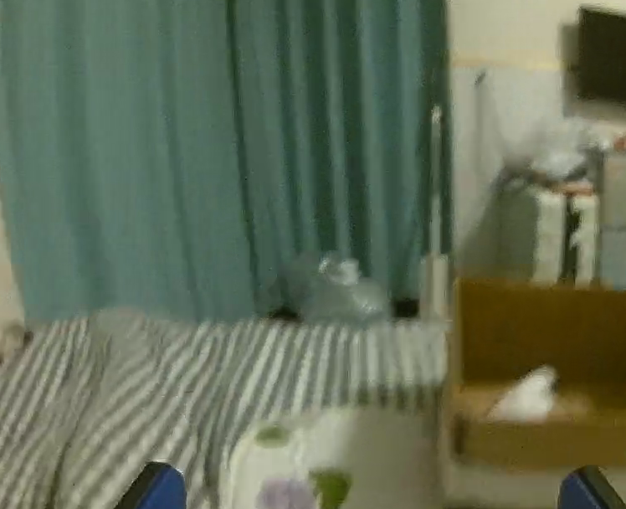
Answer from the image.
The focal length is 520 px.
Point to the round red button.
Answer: There isn't a round red button in this view.
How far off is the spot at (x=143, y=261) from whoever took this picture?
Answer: Around 128.9 cm
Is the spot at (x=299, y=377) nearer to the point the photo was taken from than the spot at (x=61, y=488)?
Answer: No
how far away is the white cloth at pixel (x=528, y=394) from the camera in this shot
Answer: Around 38.1 cm
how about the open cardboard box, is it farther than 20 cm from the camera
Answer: Yes
